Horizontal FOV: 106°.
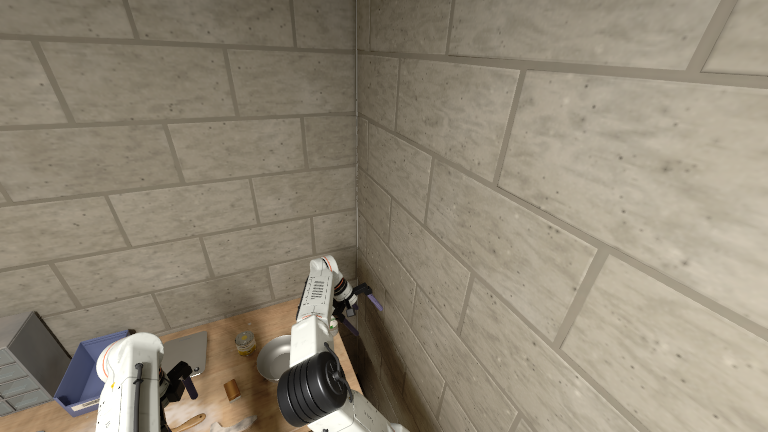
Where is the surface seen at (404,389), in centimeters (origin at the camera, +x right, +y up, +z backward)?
(9.0, -76.1, -128.6)

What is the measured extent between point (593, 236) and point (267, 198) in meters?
1.134

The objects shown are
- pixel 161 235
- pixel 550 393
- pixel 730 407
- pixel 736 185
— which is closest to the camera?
pixel 736 185

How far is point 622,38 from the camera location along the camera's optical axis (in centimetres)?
36.4

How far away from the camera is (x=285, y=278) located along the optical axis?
1459mm

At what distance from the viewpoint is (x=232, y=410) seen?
41.72 inches

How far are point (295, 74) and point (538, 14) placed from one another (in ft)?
2.794

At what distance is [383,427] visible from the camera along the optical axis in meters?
0.668

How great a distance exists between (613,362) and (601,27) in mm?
475

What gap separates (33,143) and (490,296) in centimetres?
134.3

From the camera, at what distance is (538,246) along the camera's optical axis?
1.734 ft

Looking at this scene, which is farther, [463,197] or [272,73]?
[272,73]

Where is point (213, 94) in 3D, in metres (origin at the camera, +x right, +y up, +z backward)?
(-0.574, 0.409, -0.988)

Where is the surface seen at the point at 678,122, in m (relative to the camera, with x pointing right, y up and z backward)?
(0.332, 0.105, -0.330)

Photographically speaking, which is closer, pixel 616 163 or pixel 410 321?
pixel 616 163

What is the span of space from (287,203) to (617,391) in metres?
1.184

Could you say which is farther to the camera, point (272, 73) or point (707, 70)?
point (272, 73)

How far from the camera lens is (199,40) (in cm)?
90.9

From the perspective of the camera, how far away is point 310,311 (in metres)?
0.696

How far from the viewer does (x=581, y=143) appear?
42.9 cm

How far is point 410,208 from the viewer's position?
0.945 m

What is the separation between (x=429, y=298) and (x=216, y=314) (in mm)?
1059

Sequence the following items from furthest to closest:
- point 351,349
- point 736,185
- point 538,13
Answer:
point 351,349
point 538,13
point 736,185
